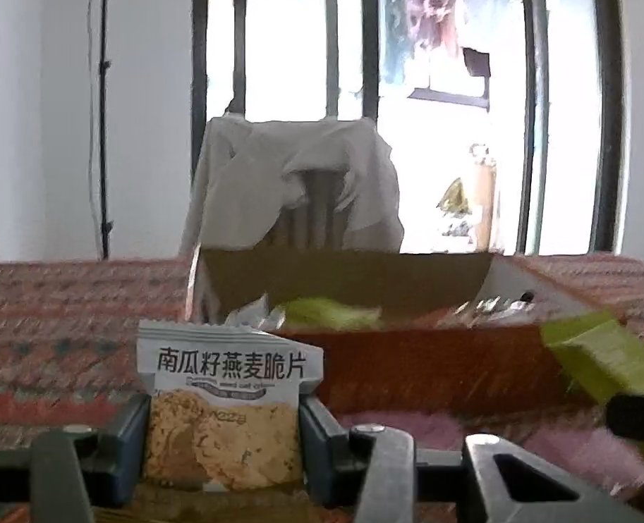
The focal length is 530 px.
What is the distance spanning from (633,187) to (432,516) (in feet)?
9.983

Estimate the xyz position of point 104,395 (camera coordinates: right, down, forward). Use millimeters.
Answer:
(-152, 95, 343)

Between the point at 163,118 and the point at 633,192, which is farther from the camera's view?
the point at 633,192

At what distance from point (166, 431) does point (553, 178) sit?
296.9 centimetres

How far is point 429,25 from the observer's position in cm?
325.8

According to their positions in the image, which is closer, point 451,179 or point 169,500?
point 169,500

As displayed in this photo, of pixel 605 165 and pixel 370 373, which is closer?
pixel 370 373

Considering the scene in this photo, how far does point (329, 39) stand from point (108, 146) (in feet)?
3.451

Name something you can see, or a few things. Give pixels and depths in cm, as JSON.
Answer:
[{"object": "oat-crisp packet", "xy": [231, 407], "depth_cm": 14.4}]

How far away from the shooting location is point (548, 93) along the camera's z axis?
246.7 cm

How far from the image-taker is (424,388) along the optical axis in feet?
1.090

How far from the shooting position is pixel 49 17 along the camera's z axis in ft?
5.382

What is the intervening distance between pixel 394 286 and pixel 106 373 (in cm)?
30.6

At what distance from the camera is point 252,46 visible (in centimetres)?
208.9

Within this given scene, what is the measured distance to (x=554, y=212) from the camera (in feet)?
9.103

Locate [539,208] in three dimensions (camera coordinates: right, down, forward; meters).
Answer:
(1.165, -0.278, 2.627)

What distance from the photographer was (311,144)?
1.321 m

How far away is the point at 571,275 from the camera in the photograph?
2.579 ft
